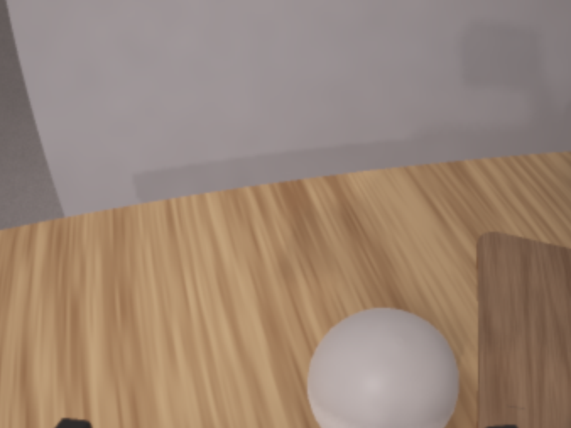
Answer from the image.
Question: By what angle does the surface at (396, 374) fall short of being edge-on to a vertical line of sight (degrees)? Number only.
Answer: 67

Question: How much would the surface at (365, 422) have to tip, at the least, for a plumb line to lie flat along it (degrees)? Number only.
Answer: 29

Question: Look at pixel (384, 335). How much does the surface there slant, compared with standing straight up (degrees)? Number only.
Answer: 79

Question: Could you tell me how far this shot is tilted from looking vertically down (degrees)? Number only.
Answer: 48

